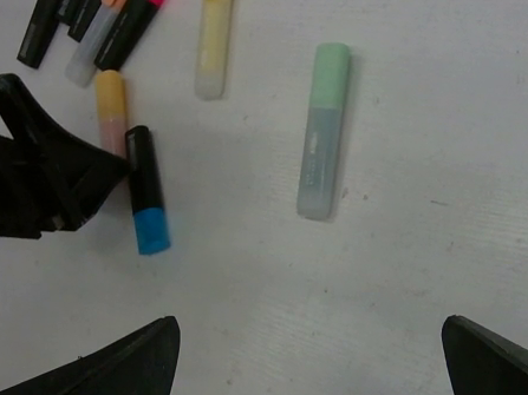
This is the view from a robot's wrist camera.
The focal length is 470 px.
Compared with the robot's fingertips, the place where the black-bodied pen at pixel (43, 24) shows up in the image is higher.
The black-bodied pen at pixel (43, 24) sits 44.8 centimeters from the gripper's fingertips.
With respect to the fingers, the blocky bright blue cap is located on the left.
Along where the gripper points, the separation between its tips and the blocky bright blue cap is 15.4 centimeters.
